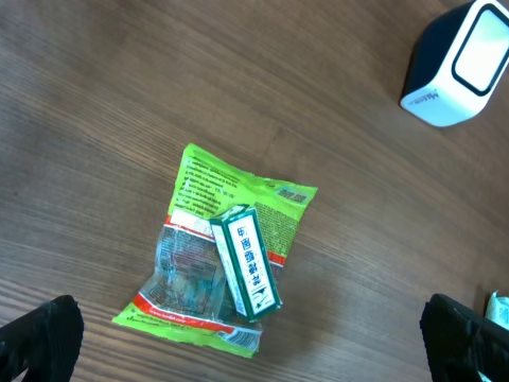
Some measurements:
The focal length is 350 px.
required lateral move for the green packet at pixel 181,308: left
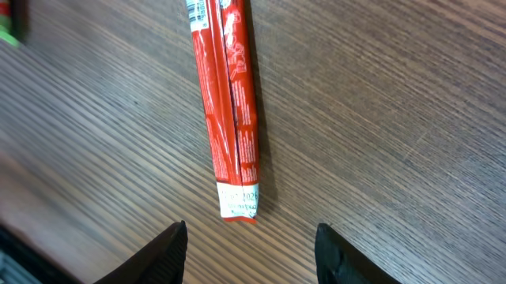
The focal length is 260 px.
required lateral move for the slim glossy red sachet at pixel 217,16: left
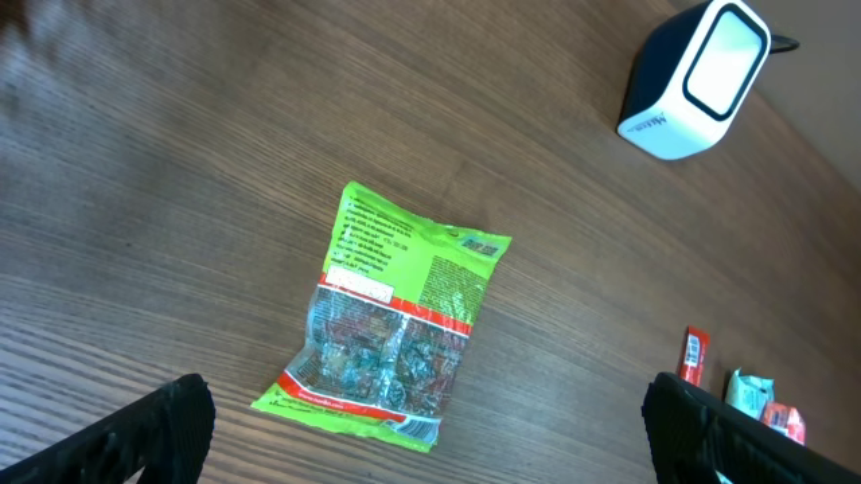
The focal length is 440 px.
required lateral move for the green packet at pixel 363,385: left
